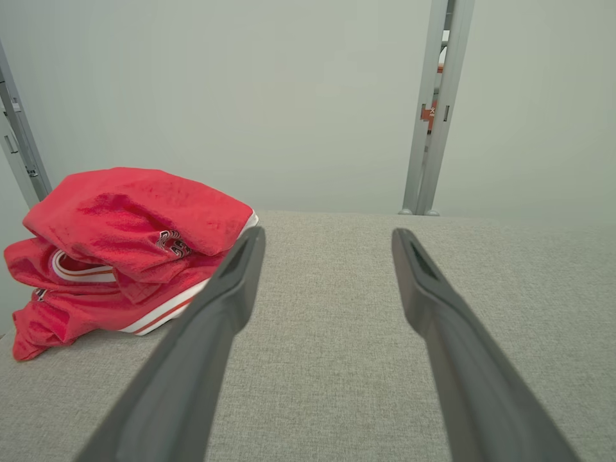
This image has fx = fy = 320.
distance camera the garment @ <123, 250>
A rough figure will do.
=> 25 centimetres
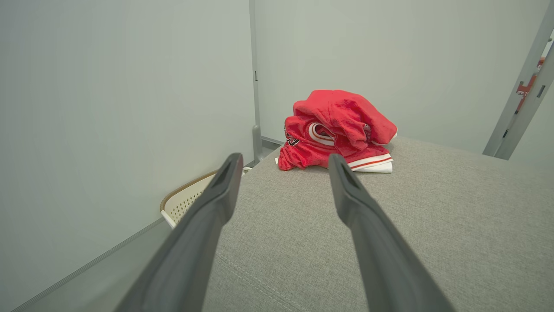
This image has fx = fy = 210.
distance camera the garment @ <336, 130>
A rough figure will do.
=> 35 centimetres
